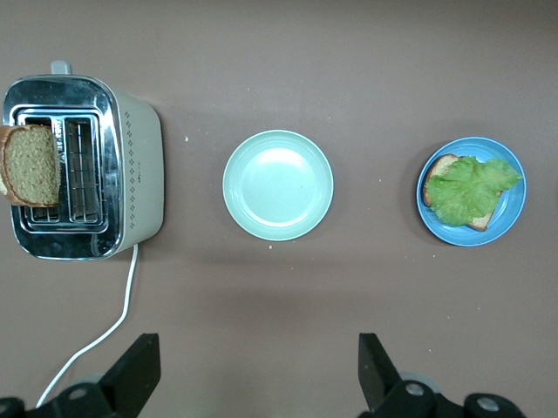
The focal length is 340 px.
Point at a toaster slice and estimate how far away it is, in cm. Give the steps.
Location: (30, 164)
Edge pixels: (30, 124), (30, 206)
Size in the image = 206 - 124 = 82 px
True size ≈ 10.6 cm
Depth = focal length · true size / size in the image = 340 · 10.6 / 82 = 44.0 cm
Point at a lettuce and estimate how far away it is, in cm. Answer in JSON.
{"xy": [467, 185], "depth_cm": 59.2}
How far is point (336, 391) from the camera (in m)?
0.679
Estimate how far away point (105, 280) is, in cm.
65.2
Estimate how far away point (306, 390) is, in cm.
67.9
